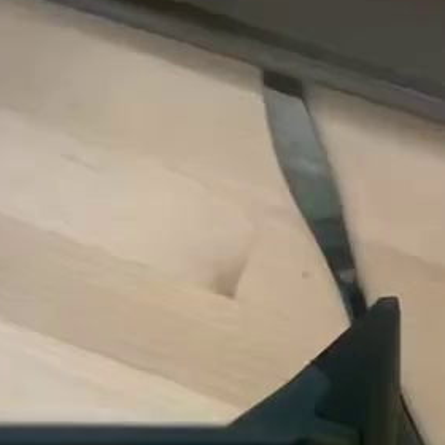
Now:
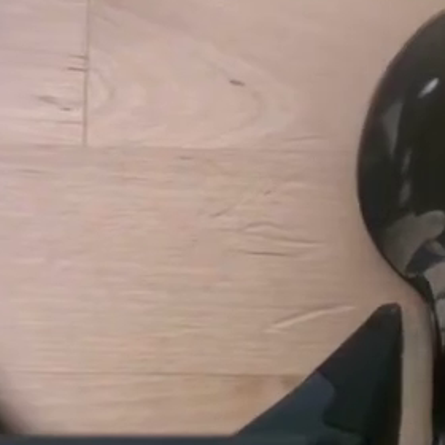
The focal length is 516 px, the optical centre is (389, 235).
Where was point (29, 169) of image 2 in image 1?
[437, 279]
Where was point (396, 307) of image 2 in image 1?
on the gripper
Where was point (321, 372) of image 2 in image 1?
on the gripper
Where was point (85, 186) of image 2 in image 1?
out of view
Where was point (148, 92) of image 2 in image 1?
out of view
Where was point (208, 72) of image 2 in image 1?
out of view
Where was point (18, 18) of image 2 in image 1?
out of view
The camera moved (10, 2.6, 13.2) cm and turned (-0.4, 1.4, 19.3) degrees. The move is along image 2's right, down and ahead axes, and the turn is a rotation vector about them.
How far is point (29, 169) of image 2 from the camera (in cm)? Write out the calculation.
Same point in image 1: (437, 279)
Lens distortion: too large to triangulate
Depth ≈ 11.0 cm
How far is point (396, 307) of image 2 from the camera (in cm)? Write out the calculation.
Same point in image 1: it moves with the camera, so can't triangulate
Depth ≈ 9.6 cm
